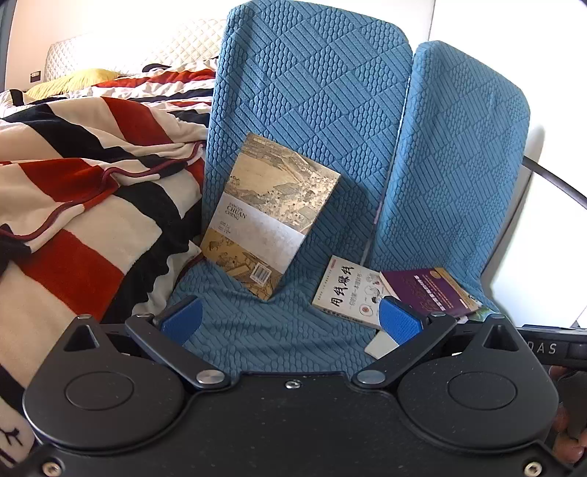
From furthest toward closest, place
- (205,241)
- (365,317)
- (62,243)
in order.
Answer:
(205,241) > (365,317) > (62,243)

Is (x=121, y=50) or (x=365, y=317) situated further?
(x=121, y=50)

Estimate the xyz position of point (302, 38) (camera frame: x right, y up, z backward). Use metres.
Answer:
(0.019, 0.388, -0.435)

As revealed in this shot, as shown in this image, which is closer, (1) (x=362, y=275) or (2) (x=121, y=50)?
(1) (x=362, y=275)

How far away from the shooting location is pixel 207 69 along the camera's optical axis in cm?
111.0

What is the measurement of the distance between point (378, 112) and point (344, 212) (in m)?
0.222

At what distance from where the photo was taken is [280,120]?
510 mm

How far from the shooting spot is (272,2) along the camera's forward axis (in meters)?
0.404

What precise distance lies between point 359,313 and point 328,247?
178 millimetres

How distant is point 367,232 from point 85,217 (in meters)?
0.539

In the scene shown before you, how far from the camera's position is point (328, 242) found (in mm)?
605

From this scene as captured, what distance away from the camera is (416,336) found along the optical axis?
7.9 centimetres

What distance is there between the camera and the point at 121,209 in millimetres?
367

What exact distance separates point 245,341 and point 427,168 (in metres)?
0.482

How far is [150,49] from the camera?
122.0 centimetres

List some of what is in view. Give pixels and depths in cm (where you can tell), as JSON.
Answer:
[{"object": "striped blanket", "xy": [84, 206], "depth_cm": 32.1}, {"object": "yellow pillow", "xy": [70, 79]}, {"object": "sofa", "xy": [308, 110], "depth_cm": 49.8}, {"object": "blue quilted seat", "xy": [312, 92], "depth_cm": 48.1}, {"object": "white padded headboard", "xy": [121, 48], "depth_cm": 118.0}]

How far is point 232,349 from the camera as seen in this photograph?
0.408 m

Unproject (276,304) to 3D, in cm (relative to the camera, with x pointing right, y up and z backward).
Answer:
(-3.0, -12.2, -50.3)
